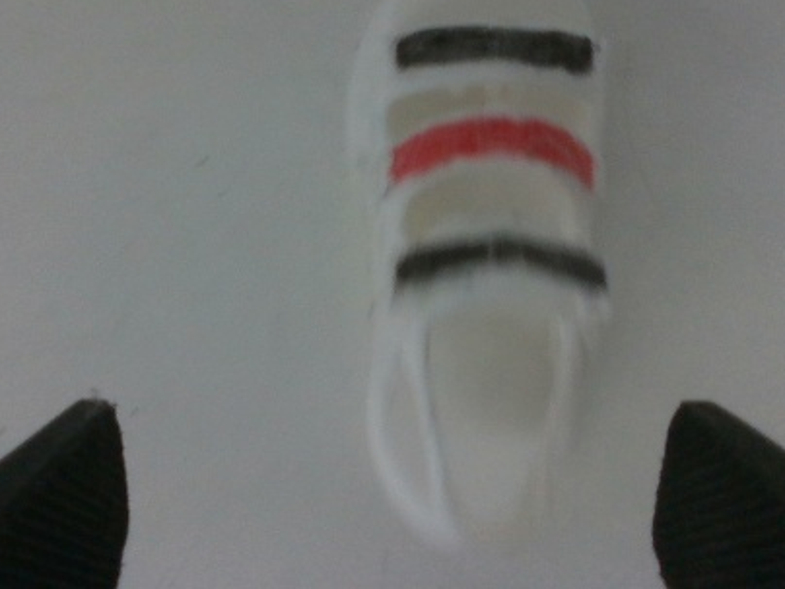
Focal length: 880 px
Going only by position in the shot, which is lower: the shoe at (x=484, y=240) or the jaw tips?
the jaw tips
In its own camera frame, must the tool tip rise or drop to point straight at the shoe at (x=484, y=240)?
up
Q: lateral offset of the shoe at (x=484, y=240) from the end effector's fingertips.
0.8 in right
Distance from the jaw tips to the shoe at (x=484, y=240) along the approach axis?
2.2 in
